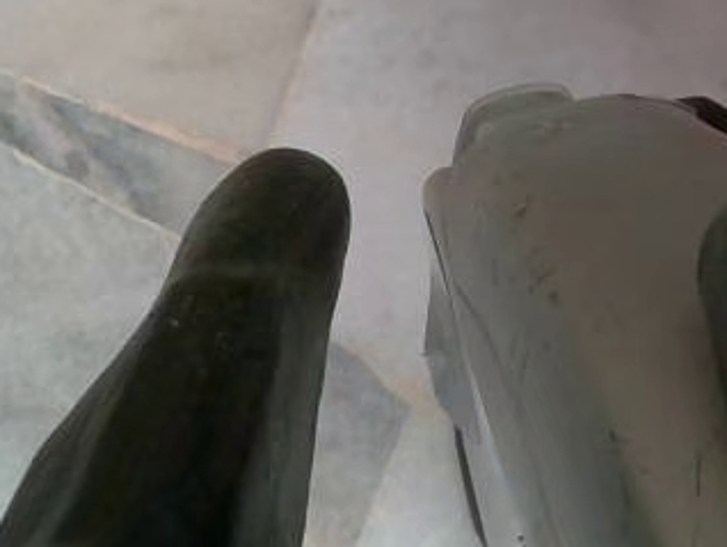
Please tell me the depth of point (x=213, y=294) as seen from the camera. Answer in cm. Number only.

7.2

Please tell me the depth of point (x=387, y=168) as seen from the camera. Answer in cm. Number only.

53.8

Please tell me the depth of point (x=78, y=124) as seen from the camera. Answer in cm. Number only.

56.1

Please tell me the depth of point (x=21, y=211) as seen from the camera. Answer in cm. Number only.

56.7

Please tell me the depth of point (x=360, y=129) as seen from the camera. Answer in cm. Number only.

54.0

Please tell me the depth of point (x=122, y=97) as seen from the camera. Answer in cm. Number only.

55.7

